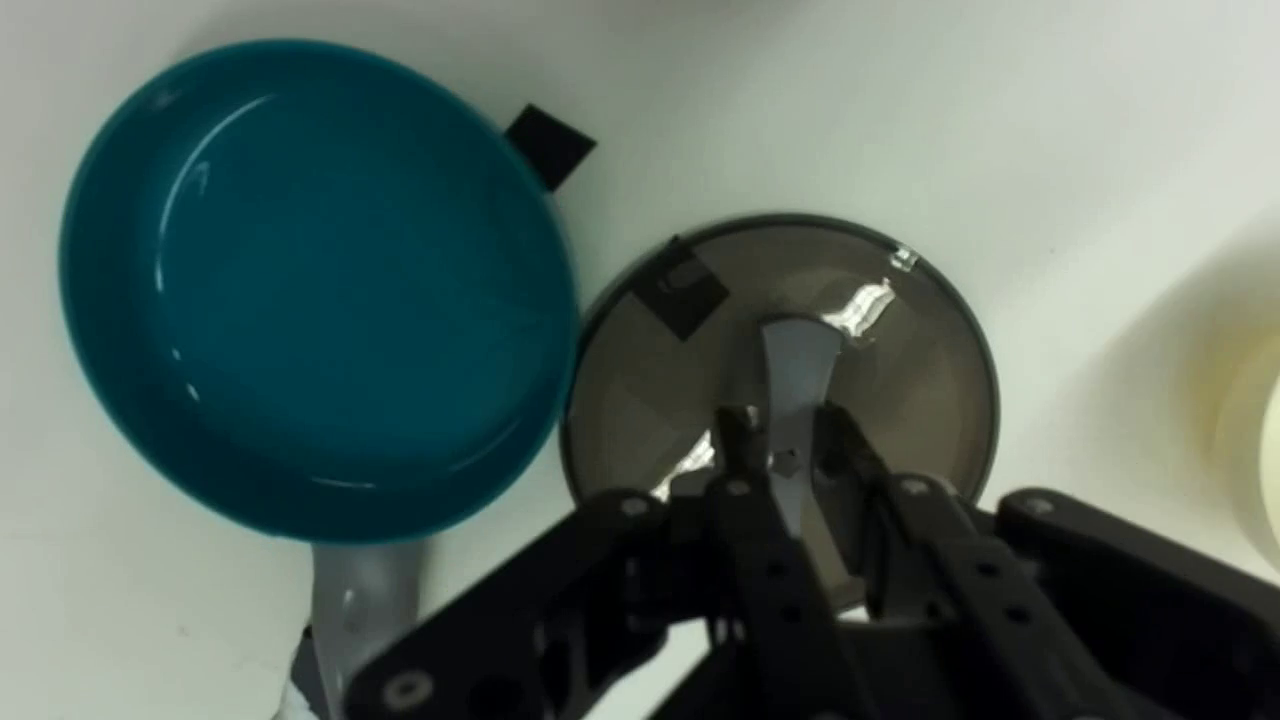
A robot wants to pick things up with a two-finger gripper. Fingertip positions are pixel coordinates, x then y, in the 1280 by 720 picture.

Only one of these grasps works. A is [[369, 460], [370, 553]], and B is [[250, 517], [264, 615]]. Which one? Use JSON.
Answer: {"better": "A", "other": "finger_hits_object"}

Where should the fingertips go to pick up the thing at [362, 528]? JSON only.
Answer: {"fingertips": [[343, 452], [355, 556]]}

